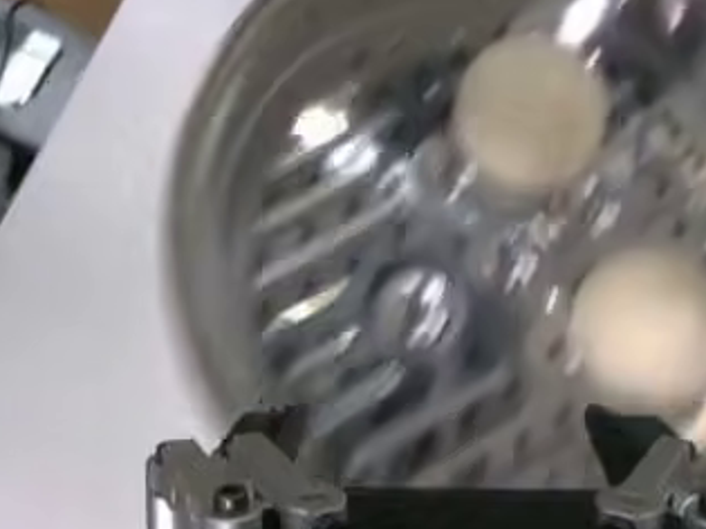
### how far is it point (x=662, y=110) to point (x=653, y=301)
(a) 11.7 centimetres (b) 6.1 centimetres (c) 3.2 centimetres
(a)

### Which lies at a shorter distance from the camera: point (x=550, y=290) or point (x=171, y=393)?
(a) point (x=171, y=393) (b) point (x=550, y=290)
(b)

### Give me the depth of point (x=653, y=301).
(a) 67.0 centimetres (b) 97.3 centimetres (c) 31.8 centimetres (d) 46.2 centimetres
(c)

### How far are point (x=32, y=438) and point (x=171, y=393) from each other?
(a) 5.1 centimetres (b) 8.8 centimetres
(b)

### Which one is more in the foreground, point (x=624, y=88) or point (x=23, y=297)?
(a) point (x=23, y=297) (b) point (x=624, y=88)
(b)

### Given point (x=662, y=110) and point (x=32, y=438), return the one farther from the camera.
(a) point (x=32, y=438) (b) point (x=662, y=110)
(a)

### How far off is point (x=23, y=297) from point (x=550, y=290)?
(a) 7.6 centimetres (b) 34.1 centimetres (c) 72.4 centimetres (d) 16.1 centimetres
(b)

